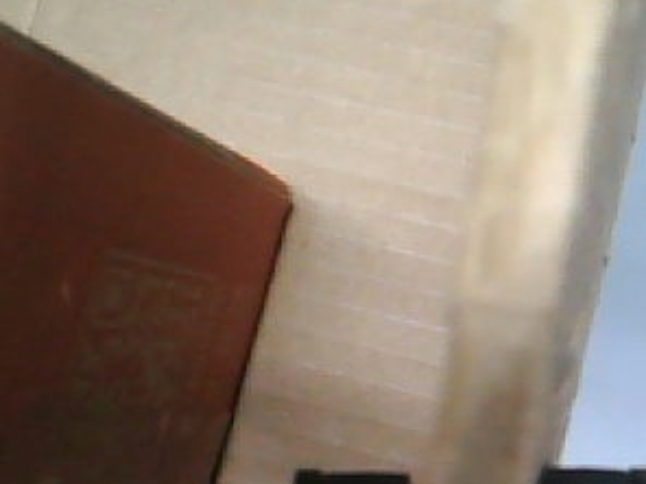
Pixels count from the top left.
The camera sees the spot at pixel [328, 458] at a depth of twenty-five centimetres.
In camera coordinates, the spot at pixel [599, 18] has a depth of eight centimetres.
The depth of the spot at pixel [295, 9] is twenty-seven centimetres.
